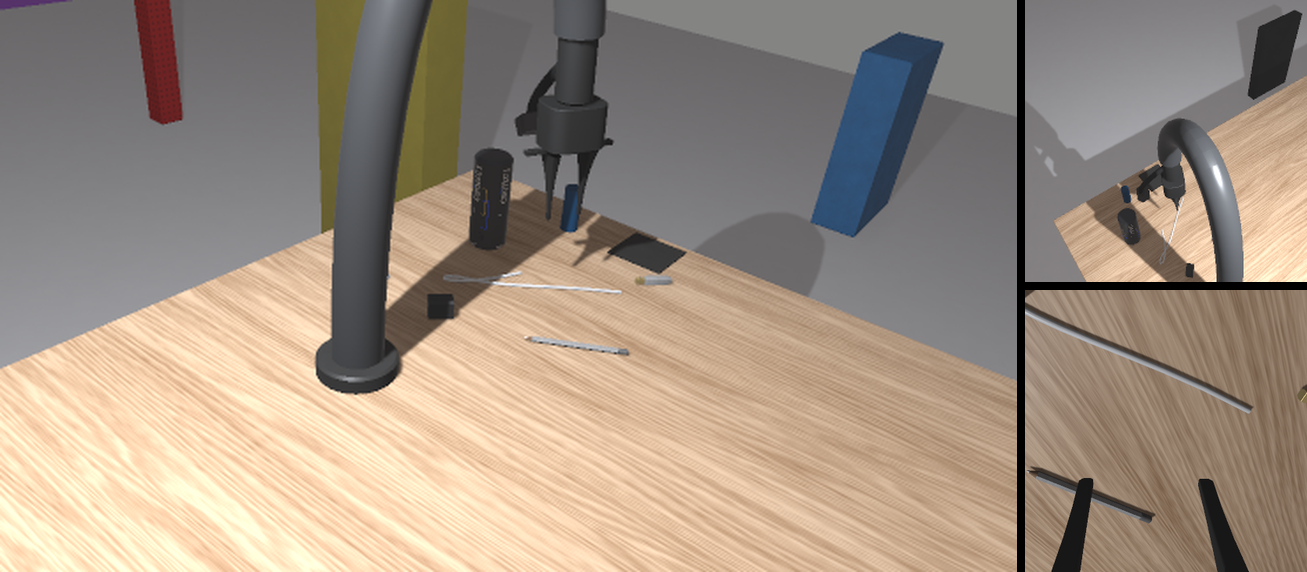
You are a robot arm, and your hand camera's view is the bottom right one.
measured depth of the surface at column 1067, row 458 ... 0.24 metres
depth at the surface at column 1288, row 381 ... 0.22 metres
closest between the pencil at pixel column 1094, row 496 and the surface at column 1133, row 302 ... the surface at column 1133, row 302
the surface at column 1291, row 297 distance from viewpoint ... 0.18 metres
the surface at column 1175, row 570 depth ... 0.35 metres
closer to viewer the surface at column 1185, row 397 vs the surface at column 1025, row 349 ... the surface at column 1025, row 349
